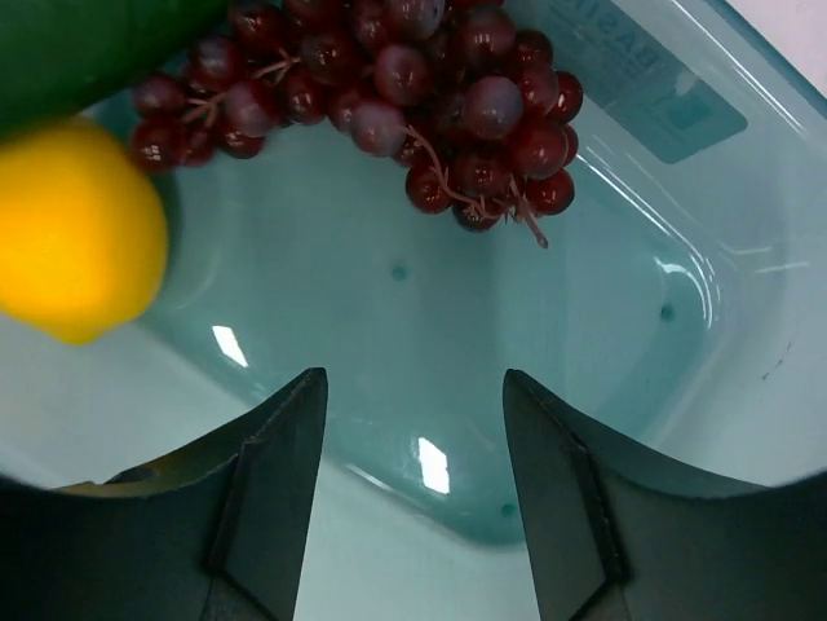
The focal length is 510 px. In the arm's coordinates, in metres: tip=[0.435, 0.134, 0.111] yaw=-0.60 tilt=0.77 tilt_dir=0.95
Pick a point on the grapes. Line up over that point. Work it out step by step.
Grapes: pixel (427, 91)
Spot straight below the gripper: (411, 336)
Error right in the image ≈ 0.006 m
Error up in the image ≈ 0.092 m
Image right, in the arm's axes = (cos(yaw), sin(yaw)) = (cos(-0.60), sin(-0.60)) = (0.825, -0.565)
Image up, in the arm's axes = (-sin(yaw), cos(yaw)) = (0.565, 0.825)
Move = error right × image right + error up × image up = 0.006 × (0.825, -0.565) + 0.092 × (0.565, 0.825) = (0.057, 0.073) m
New position = tip + move = (0.435, 0.134) + (0.057, 0.073) = (0.492, 0.207) m
Distance to move = √(0.057² + 0.073²) = 0.093 m
Lined up to begin with (within 0.02 m)? 0.093 ≥ 0.02, so no
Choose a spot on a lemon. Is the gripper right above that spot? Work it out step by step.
Lemon: pixel (71, 233)
Spot straight below the gripper: (411, 336)
Error right in the image ≈ -0.116 m
Error up in the image ≈ 0.046 m
Image right, in the arm's axes = (cos(yaw), sin(yaw)) = (cos(-0.60), sin(-0.60)) = (0.825, -0.565)
Image up, in the arm's axes = (-sin(yaw), cos(yaw)) = (0.565, 0.825)
Move = error right × image right + error up × image up = -0.116 × (0.825, -0.565) + 0.046 × (0.565, 0.825) = (-0.070, 0.103) m
New position = tip + move = (0.435, 0.134) + (-0.070, 0.103) = (0.365, 0.237) m
Distance to move = √((-0.070)² + 0.103²) = 0.125 m
Lined up (within 0.02 m)? 0.125 ≥ 0.02, so no
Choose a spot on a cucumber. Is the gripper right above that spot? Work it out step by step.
Cucumber: pixel (78, 45)
Spot straight below the gripper: (411, 336)
Error right in the image ≈ -0.104 m
Error up in the image ≈ 0.104 m
Image right, in the arm's axes = (cos(yaw), sin(yaw)) = (cos(-0.60), sin(-0.60)) = (0.825, -0.565)
Image up, in the arm's axes = (-sin(yaw), cos(yaw)) = (0.565, 0.825)
Move = error right × image right + error up × image up = -0.104 × (0.825, -0.565) + 0.104 × (0.565, 0.825) = (-0.027, 0.145) m
New position = tip + move = (0.435, 0.134) + (-0.027, 0.145) = (0.408, 0.279) m
Distance to move = √((-0.027)² + 0.145²) = 0.147 m
Lined up (within 0.02 m)? 0.147 ≥ 0.02, so no
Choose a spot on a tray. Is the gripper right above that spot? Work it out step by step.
Tray: pixel (672, 272)
Spot straight below the gripper: (411, 336)
Error right in the image ≈ 0.128 m
Error up in the image ≈ 0.029 m
Image right, in the arm's axes = (cos(yaw), sin(yaw)) = (cos(-0.60), sin(-0.60)) = (0.825, -0.565)
Image up, in the arm's axes = (-sin(yaw), cos(yaw)) = (0.565, 0.825)
Move = error right × image right + error up × image up = 0.128 × (0.825, -0.565) + 0.029 × (0.565, 0.825) = (0.122, -0.048) m
New position = tip + move = (0.435, 0.134) + (0.122, -0.048) = (0.557, 0.086) m
Distance to move = √(0.122² + (-0.048)²) = 0.131 m
Lined up (within 0.02 m)? 0.131 ≥ 0.02, so no
